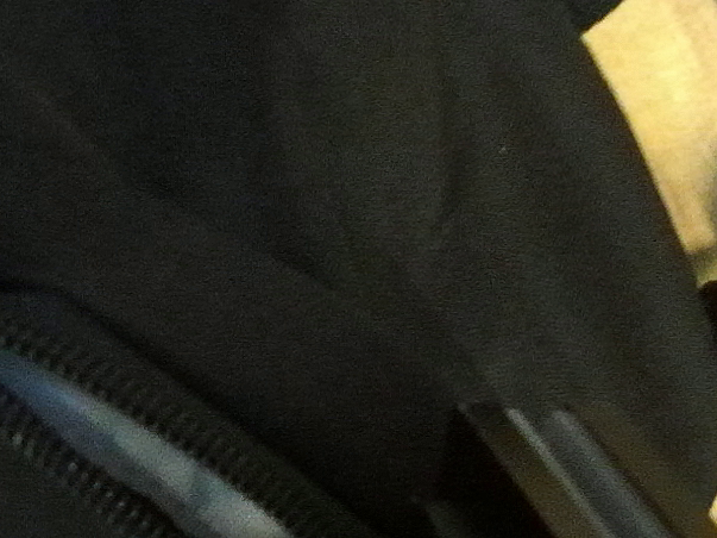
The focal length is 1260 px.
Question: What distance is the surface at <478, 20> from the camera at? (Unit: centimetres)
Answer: 23.1

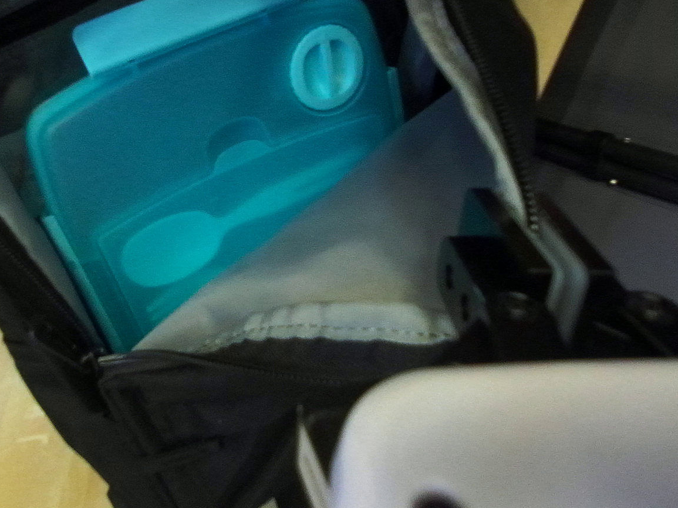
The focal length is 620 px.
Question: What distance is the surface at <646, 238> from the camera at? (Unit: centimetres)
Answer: 63.7

